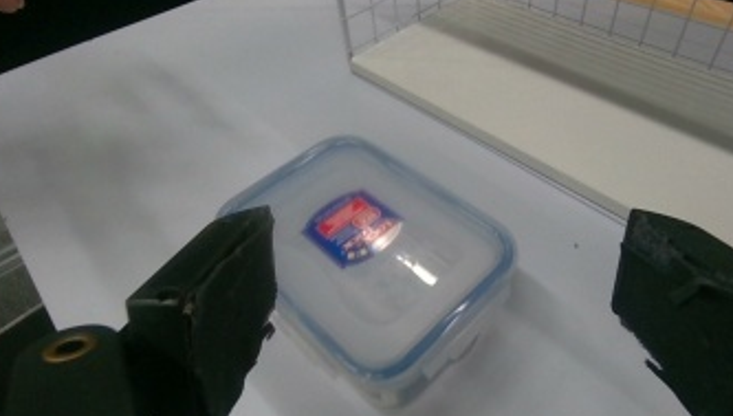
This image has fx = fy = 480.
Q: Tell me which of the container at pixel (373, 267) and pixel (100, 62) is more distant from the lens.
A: Farther: pixel (100, 62)
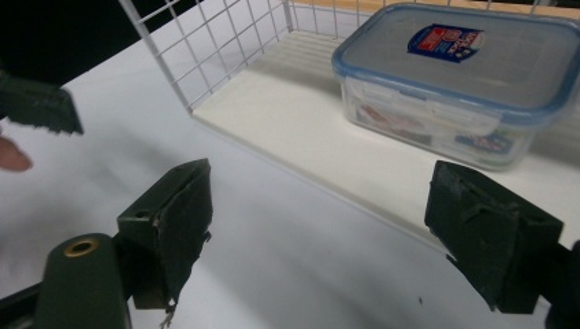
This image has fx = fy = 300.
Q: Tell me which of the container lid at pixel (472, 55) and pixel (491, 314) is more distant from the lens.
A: Farther: the container lid at pixel (472, 55)
